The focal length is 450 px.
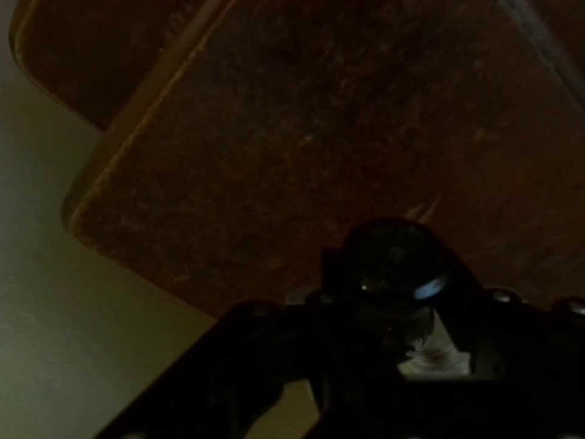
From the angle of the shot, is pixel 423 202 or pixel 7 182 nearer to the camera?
pixel 423 202

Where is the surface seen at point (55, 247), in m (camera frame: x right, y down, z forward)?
(-0.208, 0.024, 0.399)

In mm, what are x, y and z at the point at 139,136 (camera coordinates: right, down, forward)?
(-71, -38, 209)

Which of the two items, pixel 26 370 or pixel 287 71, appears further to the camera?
pixel 26 370

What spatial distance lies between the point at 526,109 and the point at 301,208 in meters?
0.113

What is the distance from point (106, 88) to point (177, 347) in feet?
0.812

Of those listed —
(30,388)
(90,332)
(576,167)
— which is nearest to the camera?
(576,167)

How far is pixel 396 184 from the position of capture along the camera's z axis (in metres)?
0.220

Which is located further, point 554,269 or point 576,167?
point 554,269

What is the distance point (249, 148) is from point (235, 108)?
2.1cm

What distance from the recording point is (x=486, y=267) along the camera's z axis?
0.826 ft

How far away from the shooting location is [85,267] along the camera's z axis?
41.0cm

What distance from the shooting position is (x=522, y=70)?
18.3cm

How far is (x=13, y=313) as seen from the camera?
0.368 metres

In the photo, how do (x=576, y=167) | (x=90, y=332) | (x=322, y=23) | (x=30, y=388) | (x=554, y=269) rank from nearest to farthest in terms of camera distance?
1. (x=322, y=23)
2. (x=576, y=167)
3. (x=554, y=269)
4. (x=30, y=388)
5. (x=90, y=332)

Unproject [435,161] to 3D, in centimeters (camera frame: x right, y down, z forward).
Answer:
(6.8, -2.7, 21.1)

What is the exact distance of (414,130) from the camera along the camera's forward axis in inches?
7.93

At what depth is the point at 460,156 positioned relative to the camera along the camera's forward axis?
0.685 ft

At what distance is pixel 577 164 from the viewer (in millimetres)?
209

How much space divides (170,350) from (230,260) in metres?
0.223

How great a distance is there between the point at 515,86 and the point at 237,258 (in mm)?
163

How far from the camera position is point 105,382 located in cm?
39.2

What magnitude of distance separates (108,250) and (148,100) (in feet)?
0.311
